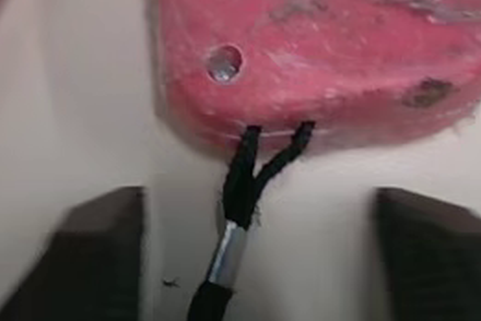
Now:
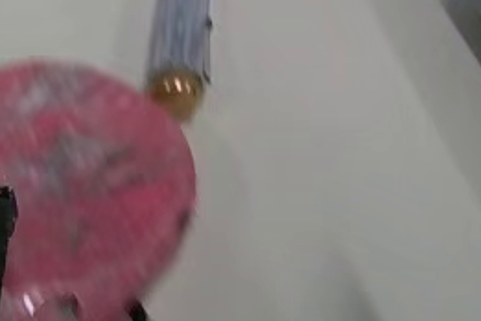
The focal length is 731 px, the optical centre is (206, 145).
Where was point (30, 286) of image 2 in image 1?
moved
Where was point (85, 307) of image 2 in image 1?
moved
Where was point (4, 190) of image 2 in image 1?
on the gripper
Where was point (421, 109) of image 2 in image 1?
out of view
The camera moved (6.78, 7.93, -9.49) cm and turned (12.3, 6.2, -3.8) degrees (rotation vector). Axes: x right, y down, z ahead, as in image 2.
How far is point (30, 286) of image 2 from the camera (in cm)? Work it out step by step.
Same point in image 1: it moved, so can't triangulate
Estimated depth ≈ 11.6 cm
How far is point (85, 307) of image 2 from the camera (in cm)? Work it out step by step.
Same point in image 1: it moved, so can't triangulate
Estimated depth ≈ 11.8 cm
